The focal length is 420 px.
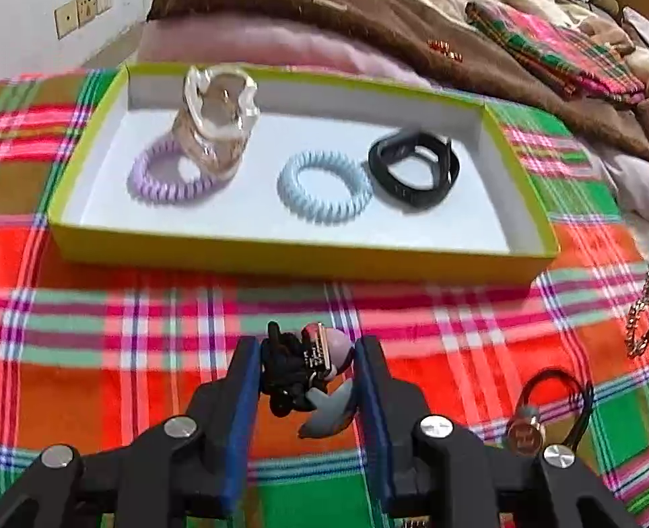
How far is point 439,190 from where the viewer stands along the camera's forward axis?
0.25 metres

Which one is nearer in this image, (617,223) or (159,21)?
(617,223)

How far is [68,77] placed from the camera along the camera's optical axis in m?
0.27

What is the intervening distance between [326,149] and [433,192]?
0.08m

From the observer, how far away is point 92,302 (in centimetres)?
18.1

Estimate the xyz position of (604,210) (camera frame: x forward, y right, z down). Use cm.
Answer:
(31.2, 25.5, -4.5)

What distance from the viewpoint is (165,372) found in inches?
6.72

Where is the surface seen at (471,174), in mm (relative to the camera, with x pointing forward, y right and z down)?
(292, 111, -66)

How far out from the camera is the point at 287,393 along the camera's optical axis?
0.383 ft

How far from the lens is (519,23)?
66.1cm

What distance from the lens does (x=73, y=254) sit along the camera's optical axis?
18.4cm

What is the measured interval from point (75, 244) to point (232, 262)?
0.08 m

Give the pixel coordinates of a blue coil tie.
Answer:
(326,187)

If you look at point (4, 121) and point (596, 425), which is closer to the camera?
point (596, 425)

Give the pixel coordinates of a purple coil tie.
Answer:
(171,178)

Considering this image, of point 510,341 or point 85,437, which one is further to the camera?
point 510,341

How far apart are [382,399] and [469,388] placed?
0.12 meters

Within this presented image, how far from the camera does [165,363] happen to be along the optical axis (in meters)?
0.17

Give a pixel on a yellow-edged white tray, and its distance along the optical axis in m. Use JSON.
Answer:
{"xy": [305, 252], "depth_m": 0.193}

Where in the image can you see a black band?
(413,167)

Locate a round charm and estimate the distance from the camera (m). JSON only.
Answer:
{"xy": [525, 436], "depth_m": 0.175}

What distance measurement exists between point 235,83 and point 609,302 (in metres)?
0.30
